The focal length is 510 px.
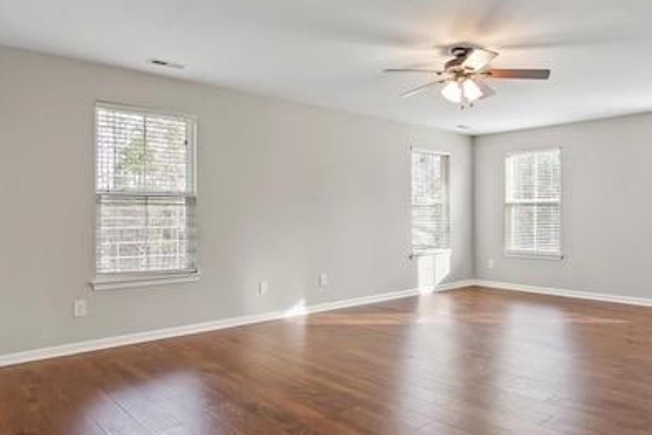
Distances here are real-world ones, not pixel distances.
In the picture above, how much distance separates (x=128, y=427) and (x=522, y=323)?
3813mm

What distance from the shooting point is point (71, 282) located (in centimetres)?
453

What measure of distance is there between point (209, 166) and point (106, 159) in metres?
0.92

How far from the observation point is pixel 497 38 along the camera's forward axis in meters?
3.59

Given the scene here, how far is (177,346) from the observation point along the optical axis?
4670 millimetres

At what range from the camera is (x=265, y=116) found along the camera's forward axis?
567cm

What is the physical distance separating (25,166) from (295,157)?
2.57m

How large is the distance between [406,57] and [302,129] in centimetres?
210

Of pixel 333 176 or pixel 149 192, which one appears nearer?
pixel 149 192

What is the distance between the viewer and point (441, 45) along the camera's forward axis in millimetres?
3778

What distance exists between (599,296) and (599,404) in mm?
3989

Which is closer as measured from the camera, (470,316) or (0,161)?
(0,161)

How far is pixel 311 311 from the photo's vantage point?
603cm

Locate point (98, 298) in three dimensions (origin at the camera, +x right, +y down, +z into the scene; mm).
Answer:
(-1943, 706, 4656)

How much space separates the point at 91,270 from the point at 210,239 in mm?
1095

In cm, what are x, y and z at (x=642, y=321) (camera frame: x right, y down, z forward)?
(337, 111, 499)

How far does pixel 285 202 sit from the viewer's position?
5817mm

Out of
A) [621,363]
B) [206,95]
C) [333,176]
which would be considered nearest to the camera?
[621,363]

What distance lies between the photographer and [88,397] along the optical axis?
3417 millimetres

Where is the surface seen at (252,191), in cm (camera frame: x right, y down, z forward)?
(-76, -28, 556)

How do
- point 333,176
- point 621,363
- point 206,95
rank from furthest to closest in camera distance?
1. point 333,176
2. point 206,95
3. point 621,363

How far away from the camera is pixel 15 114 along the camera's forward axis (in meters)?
4.31

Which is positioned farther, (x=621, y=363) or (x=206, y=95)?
(x=206, y=95)
